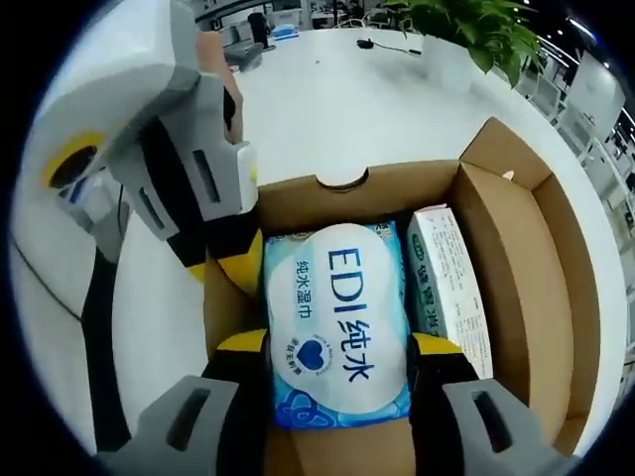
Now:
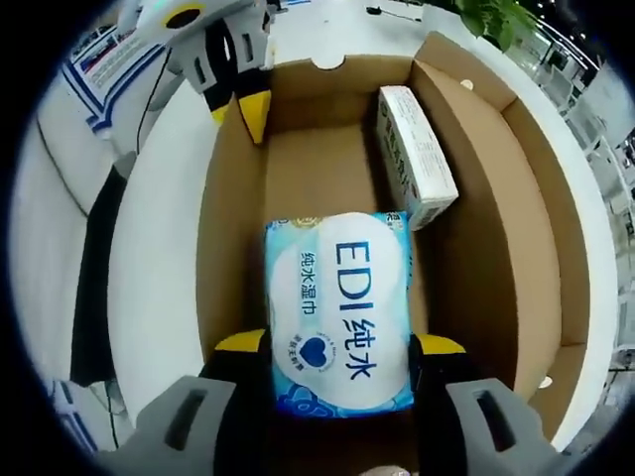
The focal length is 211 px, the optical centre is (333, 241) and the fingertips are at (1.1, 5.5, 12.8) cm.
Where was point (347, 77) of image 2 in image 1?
[368, 195]
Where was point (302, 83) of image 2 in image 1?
[303, 205]
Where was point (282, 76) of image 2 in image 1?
[273, 200]
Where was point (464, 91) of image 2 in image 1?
[503, 183]
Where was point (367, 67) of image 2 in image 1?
[397, 182]
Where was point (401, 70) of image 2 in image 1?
[441, 181]
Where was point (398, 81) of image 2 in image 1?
[436, 196]
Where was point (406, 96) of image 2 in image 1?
[447, 226]
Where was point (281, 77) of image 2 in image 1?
[272, 201]
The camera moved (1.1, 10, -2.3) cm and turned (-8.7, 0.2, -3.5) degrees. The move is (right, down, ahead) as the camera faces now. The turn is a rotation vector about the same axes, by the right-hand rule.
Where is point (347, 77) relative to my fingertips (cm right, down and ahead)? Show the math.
Match in image 1: (368, 195)
Lens distortion: too large to triangulate
Estimated depth ≈ 14.4 cm
Right of the camera ≈ 1.3 cm
Down from the camera ≈ -14.6 cm
Offset = (right, down, depth) − fingertips = (1.3, -14.6, 14.4) − (1.1, 5.5, 12.8) = (0.2, -20.1, 1.6) cm
Between the fingers? no
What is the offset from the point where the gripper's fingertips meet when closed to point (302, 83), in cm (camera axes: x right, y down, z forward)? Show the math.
Match in image 1: (303, 205)
Lens distortion: too large to triangulate
Estimated depth ≈ 14.6 cm
Right of the camera ≈ -2.8 cm
Down from the camera ≈ -14.0 cm
Offset = (right, down, depth) − fingertips = (-2.8, -14.0, 14.6) − (1.1, 5.5, 12.8) = (-3.9, -19.5, 1.8) cm
Between the fingers? no
